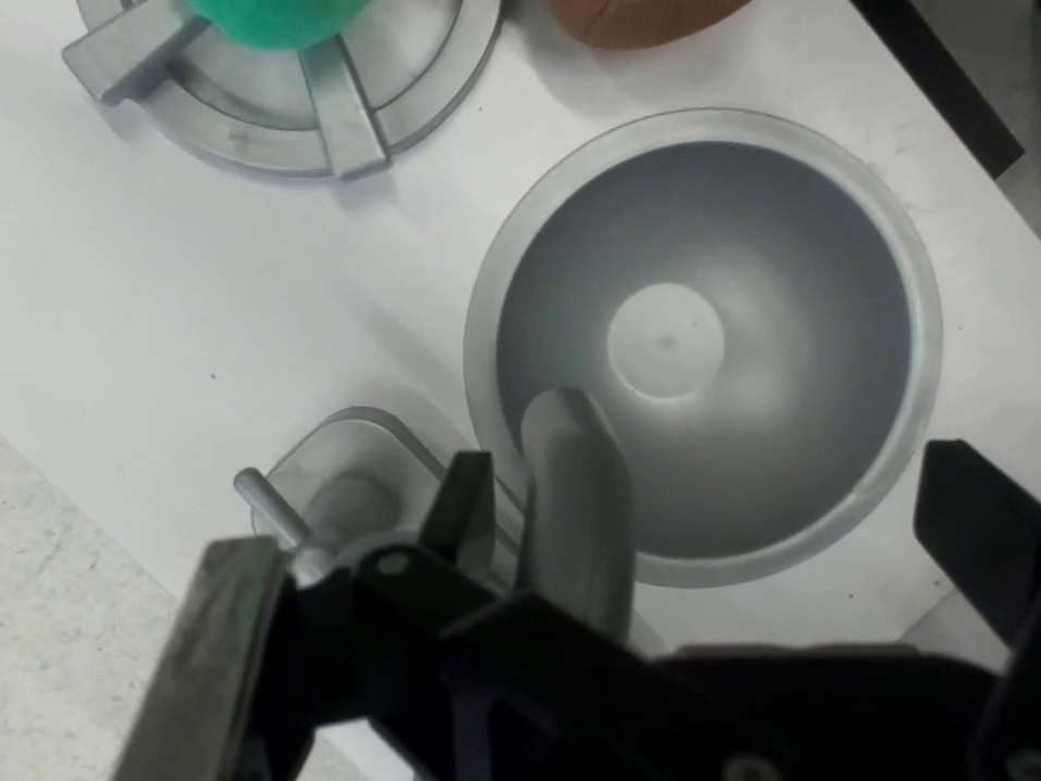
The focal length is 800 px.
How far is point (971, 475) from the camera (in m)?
0.14
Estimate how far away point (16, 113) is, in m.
0.26
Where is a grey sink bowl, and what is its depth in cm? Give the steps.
Pixel: (702, 125)
Edges: (504, 222), (906, 463)
Apparent size = sqrt((906 - 504)^2 + (463 - 222)^2) = 469 px
Actual size ≈ 16.5 cm
Distance from the camera = focal length * actual size / apparent size = 800 * 16.5 / 469 = 28.1 cm
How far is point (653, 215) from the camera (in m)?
0.29
